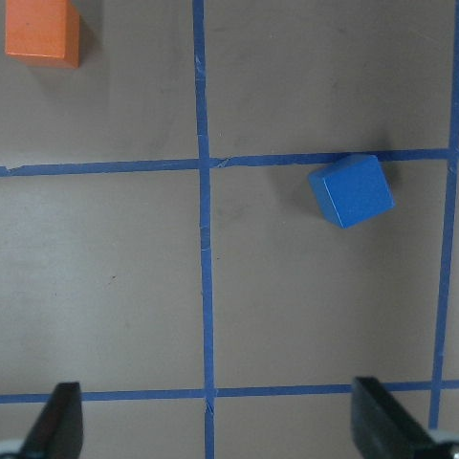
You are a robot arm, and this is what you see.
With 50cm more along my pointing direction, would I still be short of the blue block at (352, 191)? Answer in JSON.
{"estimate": false}

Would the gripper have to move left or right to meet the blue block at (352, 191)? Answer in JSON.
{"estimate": "right"}

